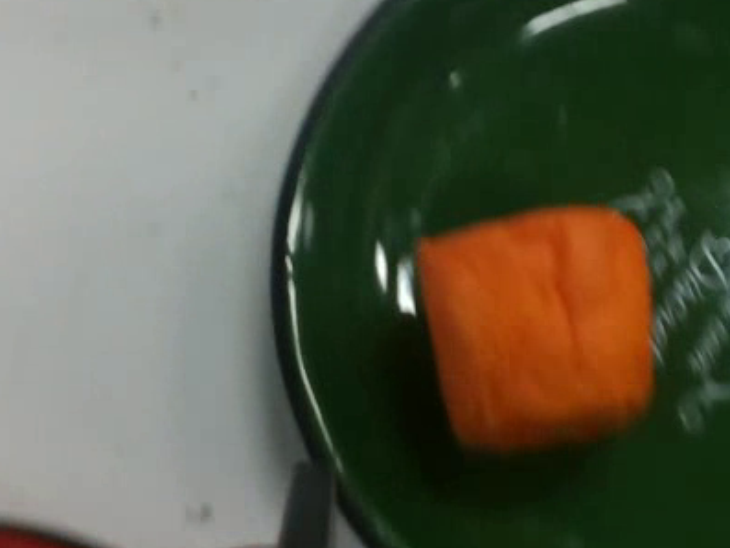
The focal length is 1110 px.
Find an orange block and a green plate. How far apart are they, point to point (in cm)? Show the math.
Orange block: at (536, 296), depth ~ 26.4 cm
Green plate: at (729, 52), depth ~ 32.2 cm
Difference in the image plane ~ 9.4 cm
Depth difference = 32.2 - 26.4 = 5.8 cm
Straight-line distance = sqrt(difference in the image plane**2 + depth difference**2) = sqrt(9.4**2 + 5.8**2) = 11.0 cm
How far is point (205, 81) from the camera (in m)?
0.344
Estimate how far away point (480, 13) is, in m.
0.319
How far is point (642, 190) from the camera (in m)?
0.316
